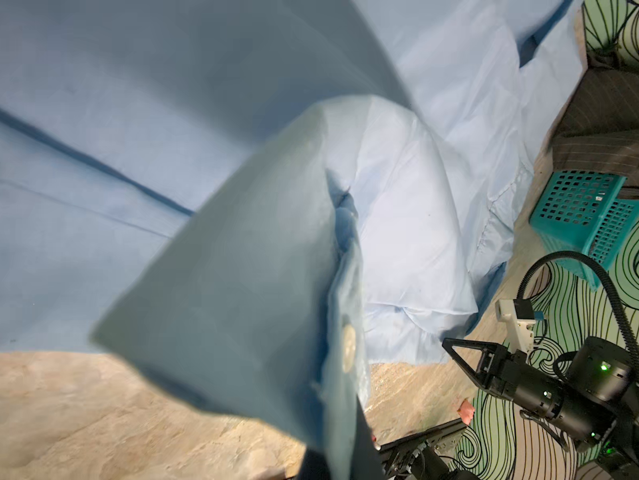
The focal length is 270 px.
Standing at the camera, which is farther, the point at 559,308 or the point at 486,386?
the point at 559,308

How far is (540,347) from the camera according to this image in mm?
685

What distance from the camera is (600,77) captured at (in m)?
0.417

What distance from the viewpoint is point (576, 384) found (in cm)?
32.2

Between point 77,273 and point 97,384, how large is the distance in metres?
0.077

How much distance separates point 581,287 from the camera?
654mm

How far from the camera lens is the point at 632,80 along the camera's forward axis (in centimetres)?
39.3

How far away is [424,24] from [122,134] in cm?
23.9

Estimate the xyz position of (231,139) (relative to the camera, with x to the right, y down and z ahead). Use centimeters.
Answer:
(-5.5, -6.0, 17.8)

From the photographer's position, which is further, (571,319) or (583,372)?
(571,319)

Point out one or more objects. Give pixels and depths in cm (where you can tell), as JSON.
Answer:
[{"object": "blue shirt", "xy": [228, 270]}, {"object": "basket", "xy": [577, 211], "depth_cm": 43.3}]

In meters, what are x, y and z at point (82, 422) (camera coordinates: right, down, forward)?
(-0.159, 0.114, 0.189)

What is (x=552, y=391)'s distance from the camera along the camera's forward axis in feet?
1.101

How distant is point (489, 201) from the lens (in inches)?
14.92

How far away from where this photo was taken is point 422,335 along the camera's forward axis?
389mm

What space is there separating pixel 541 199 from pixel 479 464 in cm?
70.7

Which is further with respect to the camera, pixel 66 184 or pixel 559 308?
pixel 559 308

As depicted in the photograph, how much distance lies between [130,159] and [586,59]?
2.119 ft
